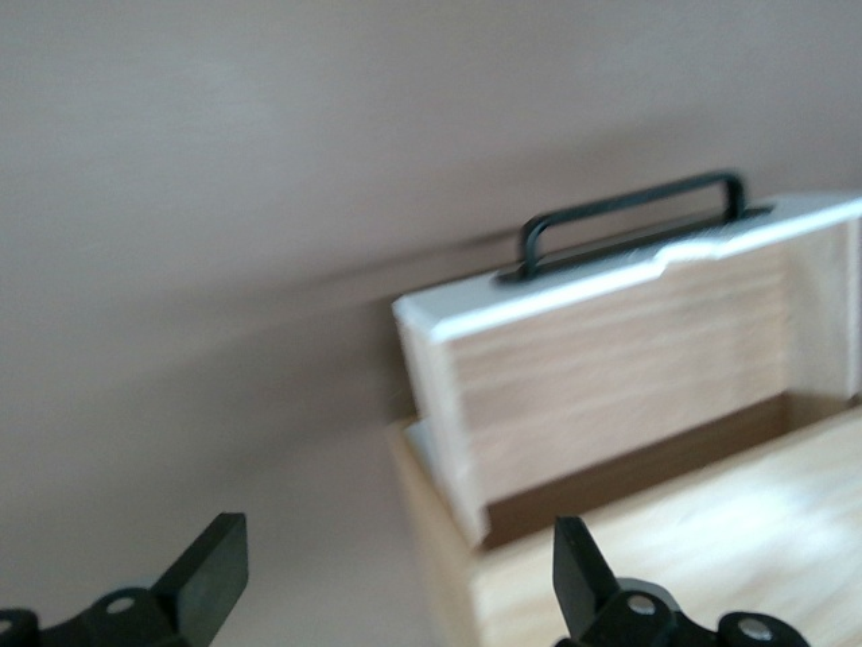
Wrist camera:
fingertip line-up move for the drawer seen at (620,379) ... right: 0.149m / up: 0.005m
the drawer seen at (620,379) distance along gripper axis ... 0.229m
